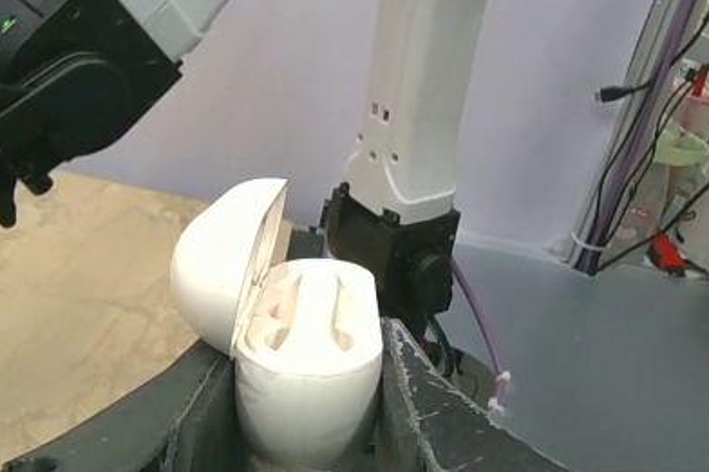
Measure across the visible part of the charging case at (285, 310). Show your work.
Physical size ≈ 5.2 cm
Edges: (224, 194), (358, 449)
Apparent size = √((358 − 224)² + (449 − 194)²) = 288 px
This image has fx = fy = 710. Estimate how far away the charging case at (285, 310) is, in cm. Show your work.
Distance = focal length × physical size ÷ apparent size = 710 × 5.2 ÷ 288 = 12.8 cm
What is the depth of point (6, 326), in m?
0.504
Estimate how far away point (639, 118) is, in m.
0.736
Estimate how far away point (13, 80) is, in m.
0.259
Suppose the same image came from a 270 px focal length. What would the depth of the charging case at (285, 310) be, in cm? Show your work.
Distance = focal length × physical size ÷ apparent size = 270 × 5.2 ÷ 288 = 4.9 cm
